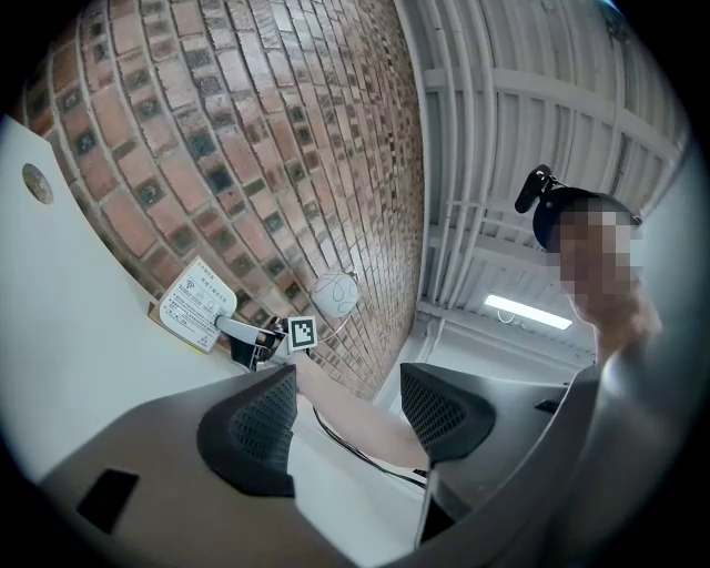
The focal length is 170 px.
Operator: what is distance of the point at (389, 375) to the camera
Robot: 273.8 centimeters
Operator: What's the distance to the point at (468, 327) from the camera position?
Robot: 232.8 centimeters
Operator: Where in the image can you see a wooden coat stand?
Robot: The camera can't see the wooden coat stand from here.
